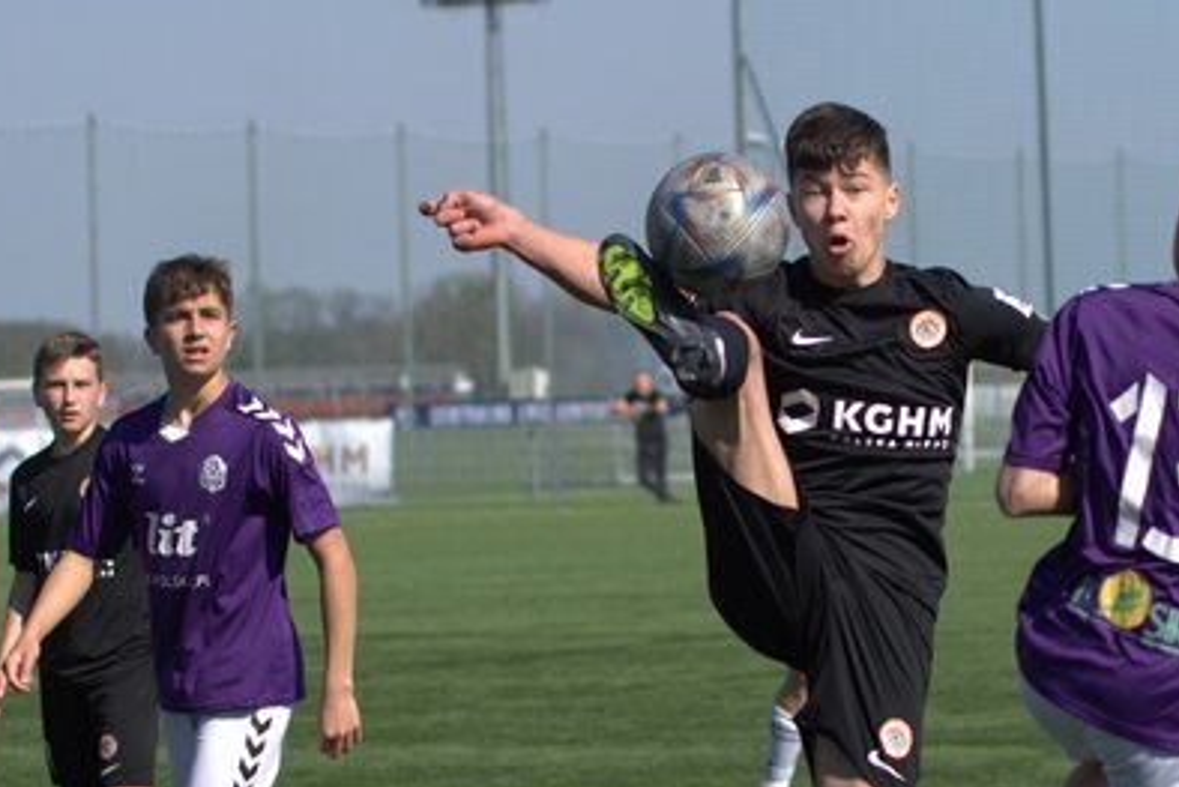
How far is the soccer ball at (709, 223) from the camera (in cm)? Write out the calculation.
Opposite edges: (643, 223), (790, 223)
Actual span ≈ 30.5 cm
Apparent span = 790 − 643 = 147 px
Focal length ≈ 3210 px
Depth = focal length × actual span ÷ apparent span = 3210 × 30.5 ÷ 147 = 666.0 cm
